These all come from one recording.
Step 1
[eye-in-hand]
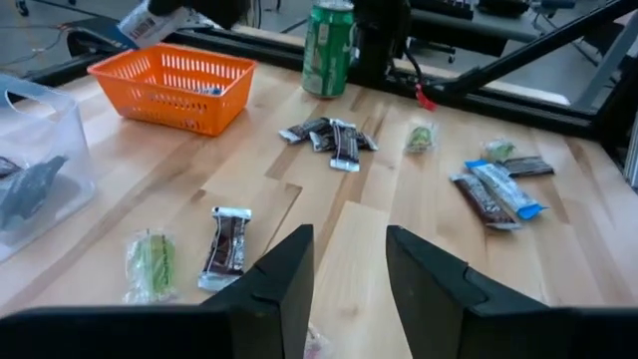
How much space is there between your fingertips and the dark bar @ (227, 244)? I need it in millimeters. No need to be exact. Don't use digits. one hundred fifty-six millimetres
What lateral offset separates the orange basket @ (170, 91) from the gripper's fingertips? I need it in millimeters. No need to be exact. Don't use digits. left one hundred sixty-six millimetres
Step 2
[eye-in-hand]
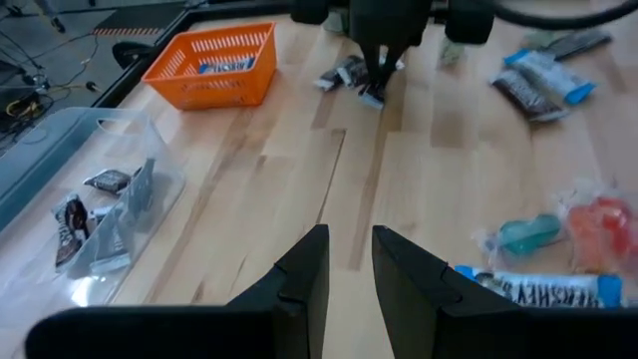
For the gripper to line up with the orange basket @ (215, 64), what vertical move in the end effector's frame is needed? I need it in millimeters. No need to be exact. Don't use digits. up fifty-seven millimetres
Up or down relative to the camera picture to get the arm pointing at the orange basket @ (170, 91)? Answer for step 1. up
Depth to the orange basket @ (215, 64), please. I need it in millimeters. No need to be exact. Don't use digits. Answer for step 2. four hundred sixty-eight millimetres
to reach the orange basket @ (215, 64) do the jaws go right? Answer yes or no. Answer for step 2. no
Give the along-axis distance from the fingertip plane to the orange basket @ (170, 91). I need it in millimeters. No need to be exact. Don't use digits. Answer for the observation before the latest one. two hundred forty-four millimetres
